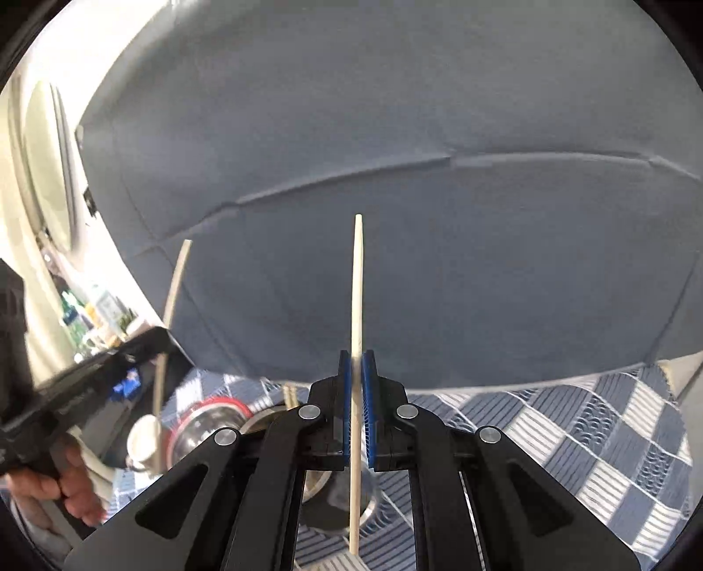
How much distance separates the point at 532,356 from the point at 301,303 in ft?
0.99

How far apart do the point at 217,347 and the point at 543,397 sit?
553 millimetres

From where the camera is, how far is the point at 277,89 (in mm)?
176

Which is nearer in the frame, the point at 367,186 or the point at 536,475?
the point at 536,475

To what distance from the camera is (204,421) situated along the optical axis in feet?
1.22

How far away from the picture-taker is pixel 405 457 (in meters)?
0.06

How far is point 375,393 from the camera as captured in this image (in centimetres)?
8.9

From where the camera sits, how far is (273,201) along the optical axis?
24.3 cm

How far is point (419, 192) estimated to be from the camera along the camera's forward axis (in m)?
0.20

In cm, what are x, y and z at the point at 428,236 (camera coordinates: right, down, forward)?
(6.8, -4.9, 22.6)

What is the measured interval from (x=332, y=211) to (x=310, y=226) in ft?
0.09

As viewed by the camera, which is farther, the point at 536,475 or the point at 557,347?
the point at 557,347

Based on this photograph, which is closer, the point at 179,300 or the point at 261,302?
the point at 261,302

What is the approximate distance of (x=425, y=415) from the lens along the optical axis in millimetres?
76

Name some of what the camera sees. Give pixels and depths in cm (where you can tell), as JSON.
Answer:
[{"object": "holder", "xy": [327, 504], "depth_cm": 16.3}, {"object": "pale wooden chopstick", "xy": [358, 284]}, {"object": "blue-and-white checked tablecloth", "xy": [593, 439]}]

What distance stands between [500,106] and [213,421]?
1.780 feet

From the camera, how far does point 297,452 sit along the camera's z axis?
2.41 inches

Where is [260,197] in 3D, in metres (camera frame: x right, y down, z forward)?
(-0.089, -0.093, 0.243)
